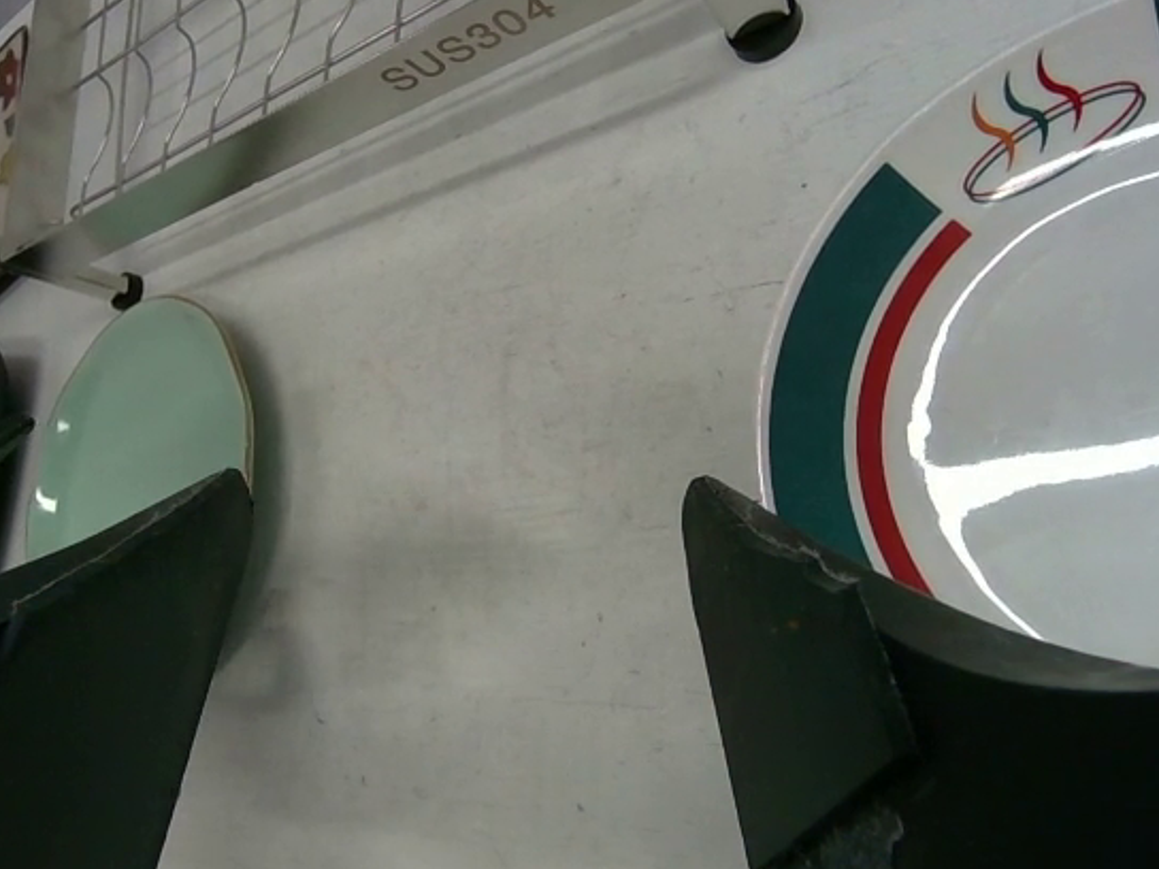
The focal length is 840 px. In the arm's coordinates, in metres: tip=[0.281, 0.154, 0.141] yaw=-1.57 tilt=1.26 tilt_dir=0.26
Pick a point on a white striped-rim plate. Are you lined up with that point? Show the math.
White striped-rim plate: at (1010, 305)
Where the gripper would land if it went straight down: (742, 556)
Offset right in the image ~ 0.078 m
Offset up in the image ~ 0.057 m
Image right, in the arm's axes = (cos(yaw), sin(yaw)) = (cos(-1.57), sin(-1.57)) = (0.001, -1.000)
Image up, in the arm's axes = (-sin(yaw), cos(yaw)) = (1.000, 0.001)
Move = offset right * image right + offset up * image up = 0.078 * (0.001, -1.000) + 0.057 * (1.000, 0.001) = (0.057, -0.078) m
New position = tip + move = (0.281, 0.154) + (0.057, -0.078) = (0.338, 0.076) m
Distance to move = sqrt(0.057**2 + (-0.078)**2) = 0.097 m
Lined up (within 0.02 m)? 0.097 >= 0.02, so no
